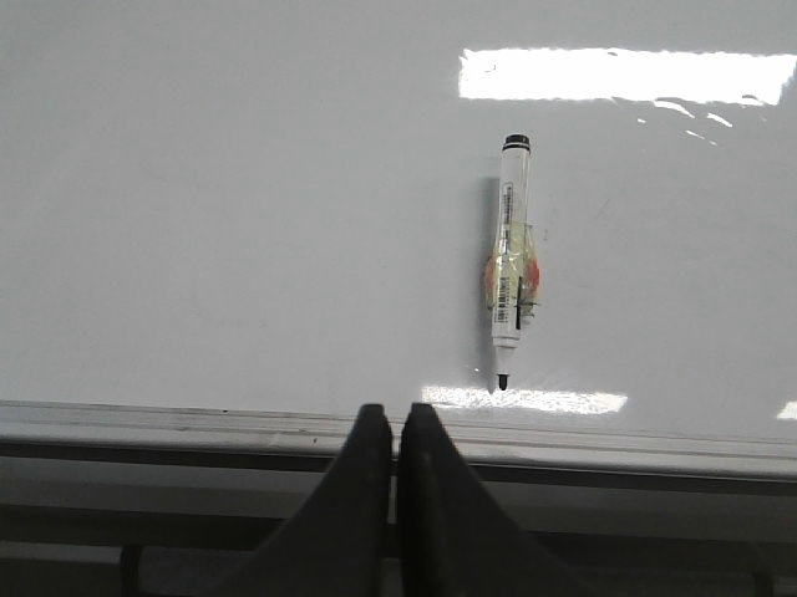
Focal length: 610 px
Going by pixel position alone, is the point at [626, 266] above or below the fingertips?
Above.

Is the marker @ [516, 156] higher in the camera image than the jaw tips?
Yes.

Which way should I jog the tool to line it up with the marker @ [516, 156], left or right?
Right.

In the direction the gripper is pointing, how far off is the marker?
About 23.5 centimeters.

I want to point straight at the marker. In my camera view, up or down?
Up.

